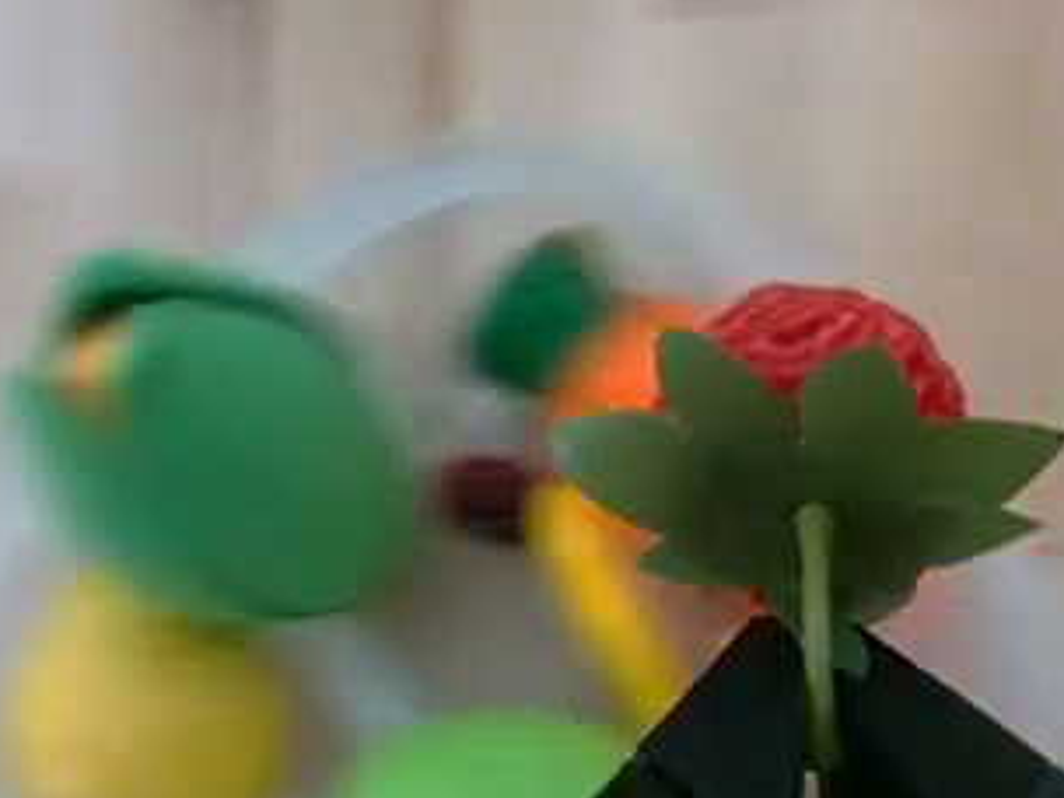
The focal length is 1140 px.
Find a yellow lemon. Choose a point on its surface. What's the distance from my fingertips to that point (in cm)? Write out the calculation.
Where the fingertips would meet: at (808, 667), depth ≈ 11.0 cm
Yellow lemon: at (152, 705), depth ≈ 20.5 cm
Forward = object depth - fingertip depth = 20.5 - 11.0 = 9.5 cm
Right of the fingertips ≈ -11.0 cm
Down from the fingertips ≈ 2.4 cm
Straight-line distance = √(forward² + right² + down²) = √(9.5² + (-11.0)² + 2.4²) = 14.7 cm
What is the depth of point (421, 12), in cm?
29.3
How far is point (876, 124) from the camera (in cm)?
28.4
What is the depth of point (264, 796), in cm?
20.9
